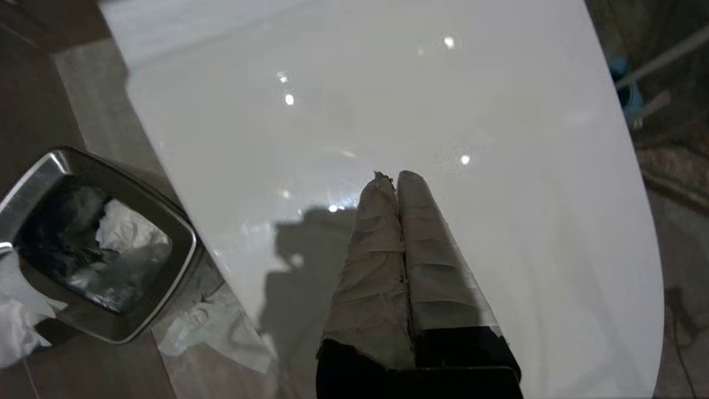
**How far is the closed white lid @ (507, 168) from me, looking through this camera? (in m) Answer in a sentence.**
The distance from the camera to the closed white lid @ (507, 168) is 0.313 m.

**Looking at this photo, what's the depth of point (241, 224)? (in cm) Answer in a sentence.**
The distance between the lens and point (241, 224) is 29.7 cm.

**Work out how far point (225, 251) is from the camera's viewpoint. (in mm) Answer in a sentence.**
Point (225, 251) lies at roughly 296 mm from the camera.

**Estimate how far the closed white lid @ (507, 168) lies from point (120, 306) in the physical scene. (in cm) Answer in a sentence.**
Between point (120, 306) and the closed white lid @ (507, 168), the distance is 46.3 cm.

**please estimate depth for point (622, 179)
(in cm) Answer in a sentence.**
The distance between the lens and point (622, 179) is 32.5 cm.

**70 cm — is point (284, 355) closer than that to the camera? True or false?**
true

